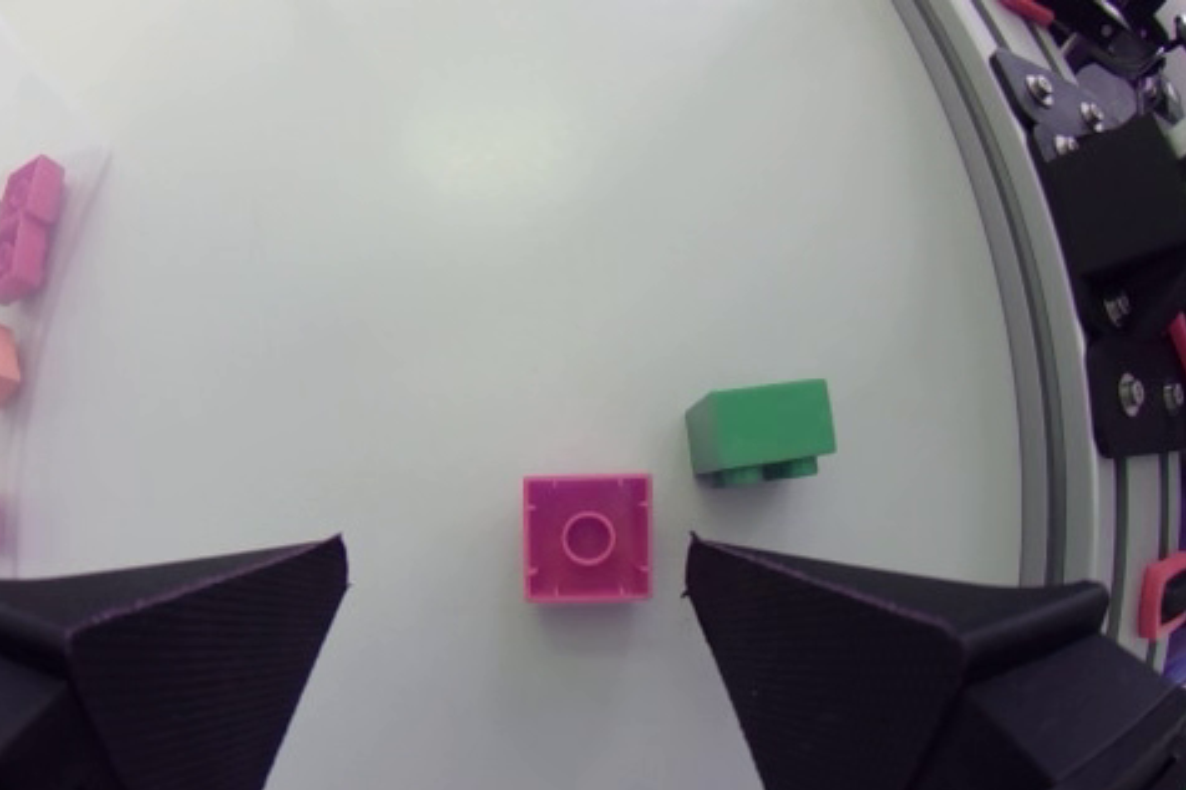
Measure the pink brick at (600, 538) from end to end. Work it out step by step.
Real size ≈ 3.2 cm
Edges: (524, 538), (651, 538)
Apparent size = 651 − 524 = 127 px
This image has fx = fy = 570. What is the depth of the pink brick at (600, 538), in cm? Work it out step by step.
Depth = focal length × real size / apparent size = 570 × 3.2 / 127 = 14.4 cm
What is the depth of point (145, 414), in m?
0.176
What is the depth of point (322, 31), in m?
0.200
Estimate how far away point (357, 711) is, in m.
0.153
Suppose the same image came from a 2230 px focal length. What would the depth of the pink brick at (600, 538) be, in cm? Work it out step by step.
Depth = focal length × real size / apparent size = 2230 × 3.2 / 127 = 56.2 cm
